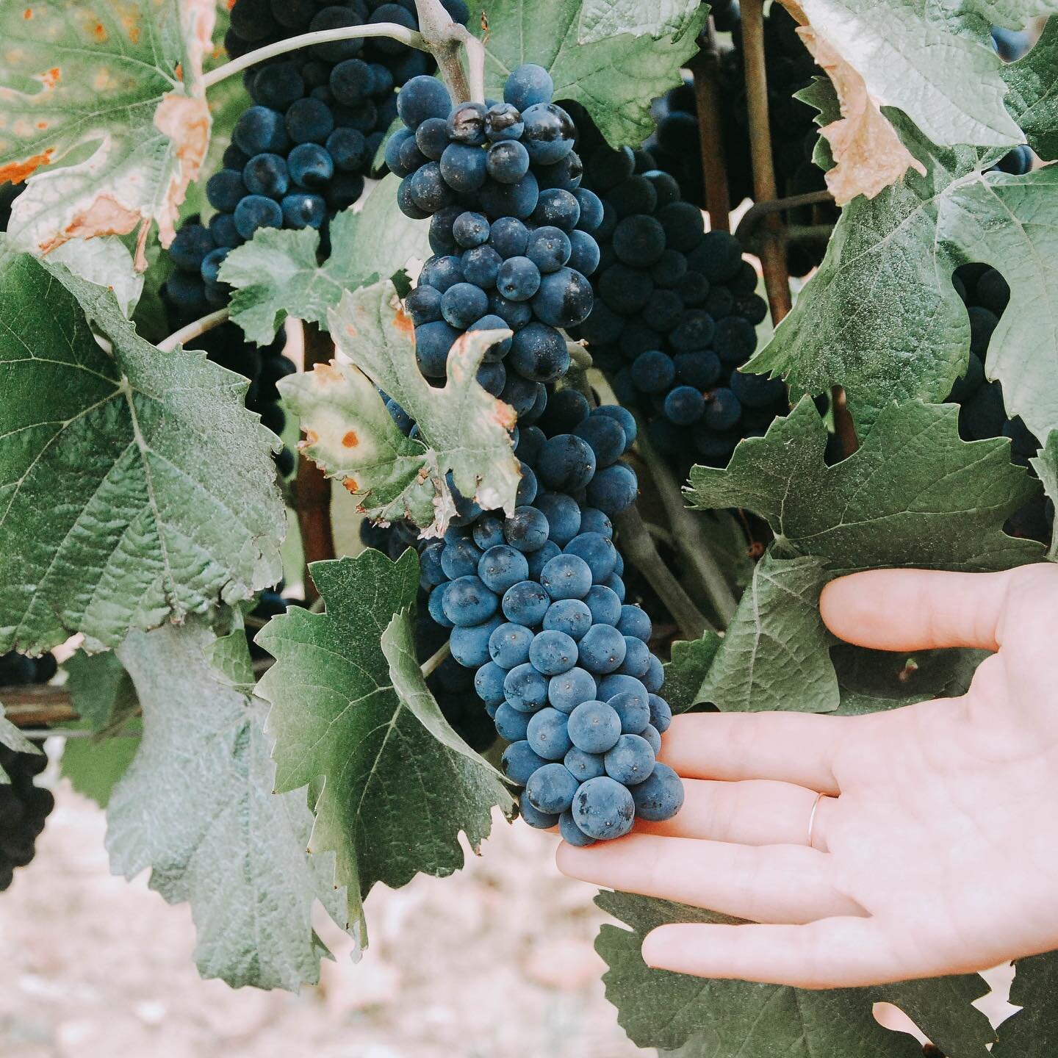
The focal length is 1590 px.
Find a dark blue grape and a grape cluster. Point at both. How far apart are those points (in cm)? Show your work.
Dark blue grape: pixel (603, 808), depth ≈ 37.8 cm
Grape cluster: pixel (560, 630), depth ≈ 38.7 cm
Offset in the image plane ≈ 4.3 cm
Depth offset = 38.7 - 37.8 = 0.9 cm
Straight-line distance = sqrt(offset in the image plane^2 + depth offset^2) = sqrt(4.3^2 + 0.9^2) = 4.4 cm
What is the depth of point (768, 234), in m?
0.474
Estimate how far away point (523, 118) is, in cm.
37.3
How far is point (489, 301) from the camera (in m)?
0.374
